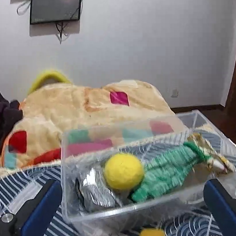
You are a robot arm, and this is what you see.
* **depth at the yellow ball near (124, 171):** 7.9 inches.
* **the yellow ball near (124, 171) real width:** 1.9 inches.
